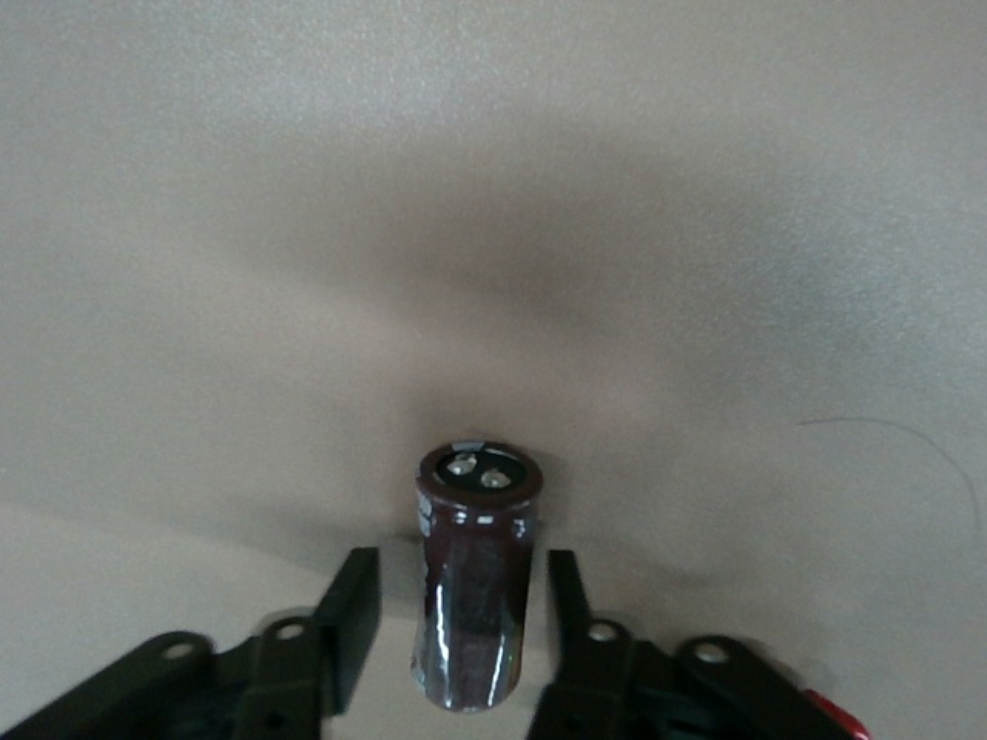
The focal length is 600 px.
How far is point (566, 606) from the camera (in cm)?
13.0
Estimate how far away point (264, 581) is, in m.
0.169
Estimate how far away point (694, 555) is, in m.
0.165
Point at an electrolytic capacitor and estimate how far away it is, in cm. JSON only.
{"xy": [474, 572], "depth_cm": 13.5}
